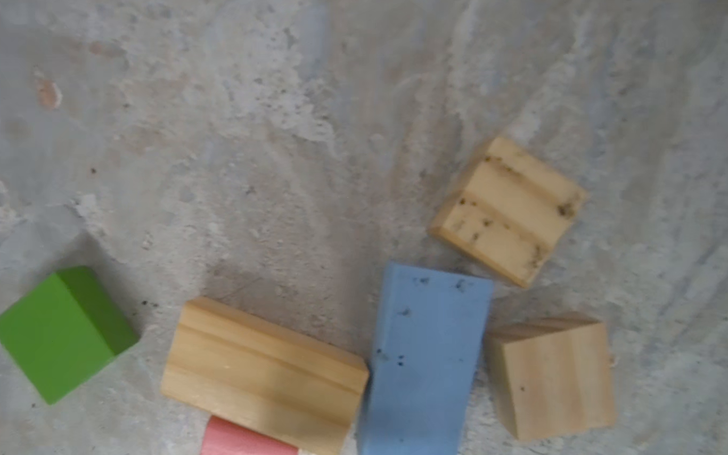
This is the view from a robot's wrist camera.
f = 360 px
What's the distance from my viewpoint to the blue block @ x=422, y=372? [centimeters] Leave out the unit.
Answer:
10.9
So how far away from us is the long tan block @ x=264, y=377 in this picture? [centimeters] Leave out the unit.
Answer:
10.2
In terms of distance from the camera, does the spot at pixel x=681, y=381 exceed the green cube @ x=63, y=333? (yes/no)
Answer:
yes
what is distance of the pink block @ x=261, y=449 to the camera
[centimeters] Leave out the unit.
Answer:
10.3
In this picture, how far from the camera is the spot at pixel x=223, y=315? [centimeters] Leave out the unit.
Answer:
10.2
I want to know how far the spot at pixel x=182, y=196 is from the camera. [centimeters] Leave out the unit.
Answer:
11.3
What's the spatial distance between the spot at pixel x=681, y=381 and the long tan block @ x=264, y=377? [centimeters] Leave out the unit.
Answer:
13.8
